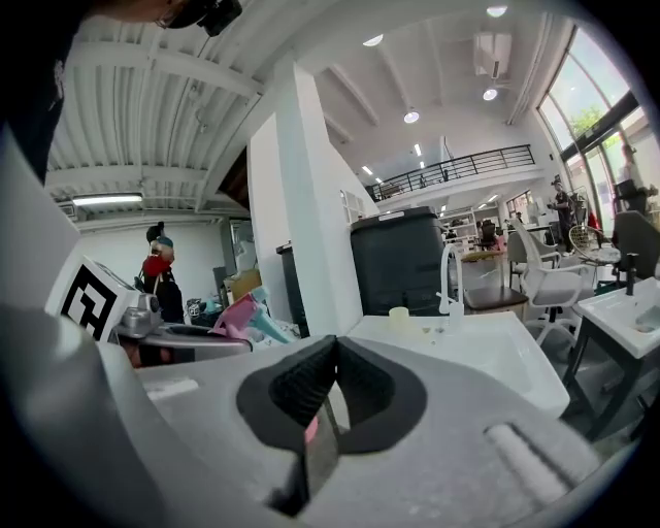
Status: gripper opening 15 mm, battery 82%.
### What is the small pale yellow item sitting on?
The edge of the white sink

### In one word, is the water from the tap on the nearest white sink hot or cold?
Unknown

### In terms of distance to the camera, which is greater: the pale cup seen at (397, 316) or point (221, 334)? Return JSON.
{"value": "pale cup seen at (397, 316)"}

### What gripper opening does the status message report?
The reported gripper opening is 15 mm.

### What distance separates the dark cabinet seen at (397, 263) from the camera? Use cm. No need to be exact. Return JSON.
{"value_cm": 82}

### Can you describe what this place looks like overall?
It is a bright, high-ceilinged indoor space with white walls, tall windows on the right and an upper level with a black railing. There are white sinks, chairs and a large dark bin-like container, with people further back. A gripper with dark padded jaws fills the foreground.

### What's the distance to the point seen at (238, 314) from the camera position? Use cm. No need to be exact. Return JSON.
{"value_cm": 16}

